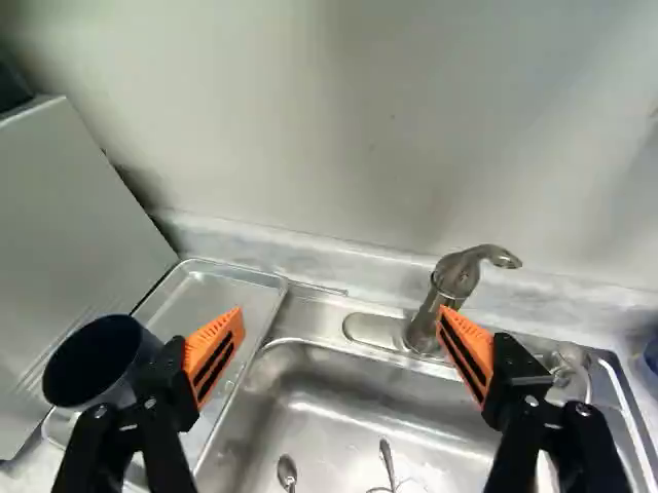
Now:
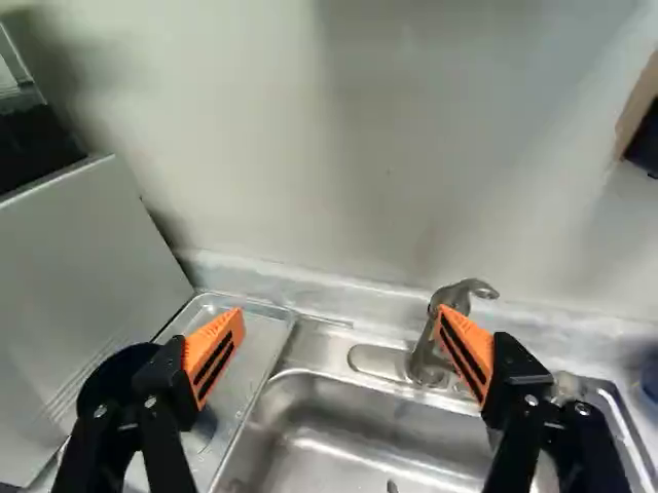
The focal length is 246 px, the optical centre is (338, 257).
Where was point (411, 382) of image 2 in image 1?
[408, 351]
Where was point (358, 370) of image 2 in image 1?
[353, 339]
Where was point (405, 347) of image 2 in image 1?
[403, 316]
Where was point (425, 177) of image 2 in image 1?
[436, 122]
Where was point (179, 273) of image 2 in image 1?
[159, 238]
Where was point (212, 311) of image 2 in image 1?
[199, 279]
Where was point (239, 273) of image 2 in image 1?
[225, 238]
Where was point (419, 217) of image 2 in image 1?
[427, 173]
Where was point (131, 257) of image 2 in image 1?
[97, 219]
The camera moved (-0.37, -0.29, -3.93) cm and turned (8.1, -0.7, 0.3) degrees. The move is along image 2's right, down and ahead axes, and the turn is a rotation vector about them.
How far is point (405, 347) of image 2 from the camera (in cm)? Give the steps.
In image 1: (403, 316)
Lens distortion: small
Without the rotation = (403, 316) rotated by (-8.1, 0.7, -0.3) degrees = (410, 354)
Parallax in y = 354 - 347 = 7 px, too small to triangulate
Estimated depth ~ 45.4 cm
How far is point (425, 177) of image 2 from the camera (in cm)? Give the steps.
In image 1: (436, 122)
Lens distortion: small
Without the rotation = (436, 122) rotated by (-8.1, 0.7, -0.3) degrees = (433, 163)
Parallax in y = 163 - 177 = -14 px
Pixels from centre = 163 - 257 = -94 px
Depth = (focal length * move down - pixels from centre * move ahead) / parallax = (246 * (-0.29) - (-94) * (-3.93)) / (-14) = (-71.34 - 369.42) / (-14) = -440.76 / (-14) = 31.5 cm
